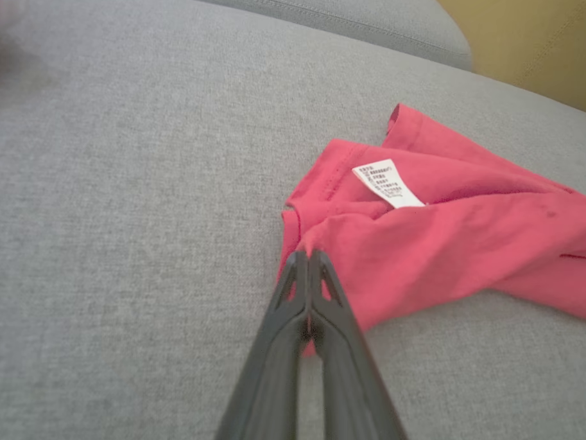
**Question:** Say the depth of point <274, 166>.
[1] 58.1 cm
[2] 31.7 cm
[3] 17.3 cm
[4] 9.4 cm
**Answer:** 3

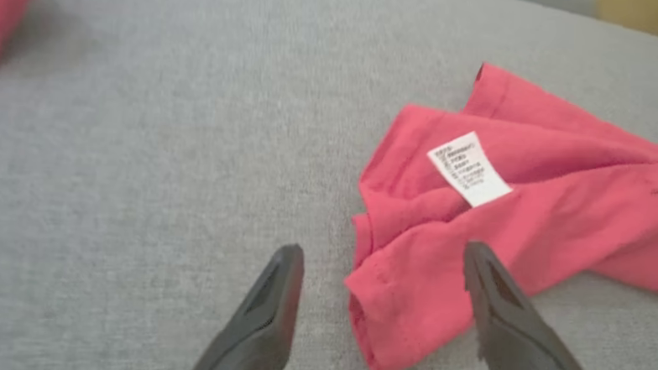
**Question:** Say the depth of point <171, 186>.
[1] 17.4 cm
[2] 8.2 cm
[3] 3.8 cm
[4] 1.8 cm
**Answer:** 1

